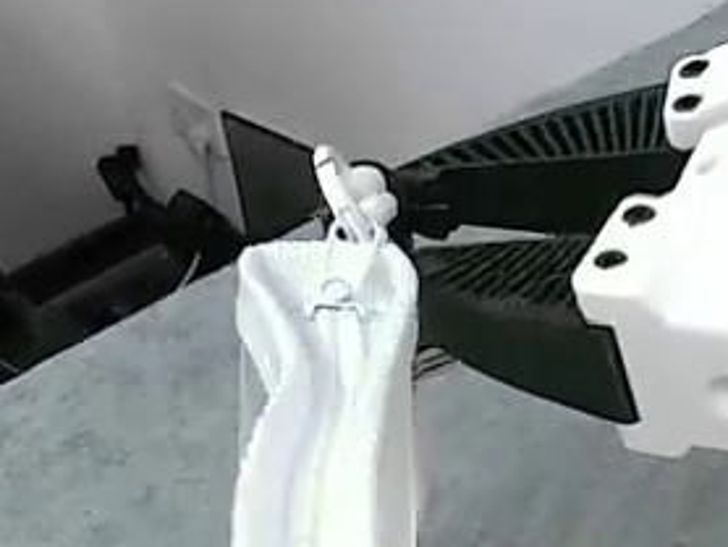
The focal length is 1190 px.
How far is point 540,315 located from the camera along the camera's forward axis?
22.1 cm

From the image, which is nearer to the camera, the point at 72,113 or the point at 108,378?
the point at 108,378

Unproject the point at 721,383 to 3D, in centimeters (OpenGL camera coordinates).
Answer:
(6.0, -1.9, -20.0)

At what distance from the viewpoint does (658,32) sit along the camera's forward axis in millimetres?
973

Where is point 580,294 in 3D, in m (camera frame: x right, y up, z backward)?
(0.038, -0.004, -0.211)

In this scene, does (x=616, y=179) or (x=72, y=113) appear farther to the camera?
(x=72, y=113)

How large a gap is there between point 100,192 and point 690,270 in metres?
1.823

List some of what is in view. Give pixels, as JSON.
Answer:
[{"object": "slider", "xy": [331, 294]}]

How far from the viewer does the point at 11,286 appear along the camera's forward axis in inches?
72.58

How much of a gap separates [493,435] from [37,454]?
8.77 inches

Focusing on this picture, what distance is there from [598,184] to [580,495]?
26.9cm

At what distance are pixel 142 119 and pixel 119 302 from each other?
0.926ft

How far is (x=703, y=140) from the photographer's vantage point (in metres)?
0.225

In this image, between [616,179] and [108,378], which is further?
[108,378]

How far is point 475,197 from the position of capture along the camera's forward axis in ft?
0.877

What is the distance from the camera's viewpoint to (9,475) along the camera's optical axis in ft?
1.849

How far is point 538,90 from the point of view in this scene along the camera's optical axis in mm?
1111

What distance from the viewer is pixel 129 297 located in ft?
6.074
